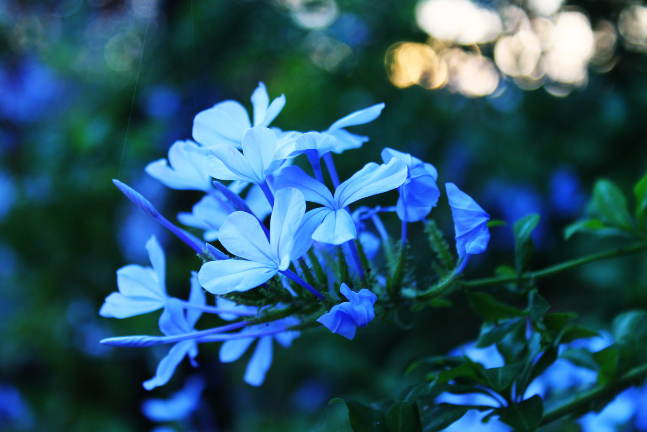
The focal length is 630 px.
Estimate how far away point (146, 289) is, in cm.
14.6
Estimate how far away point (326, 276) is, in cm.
13.5
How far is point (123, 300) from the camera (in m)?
0.15
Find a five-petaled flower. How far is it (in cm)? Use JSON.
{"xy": [350, 312], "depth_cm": 11.2}
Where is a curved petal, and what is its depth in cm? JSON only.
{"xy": [233, 275], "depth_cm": 11.5}
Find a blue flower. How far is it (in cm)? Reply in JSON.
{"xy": [343, 195], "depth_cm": 12.1}
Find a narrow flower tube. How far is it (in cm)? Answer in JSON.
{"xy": [157, 215], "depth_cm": 13.1}
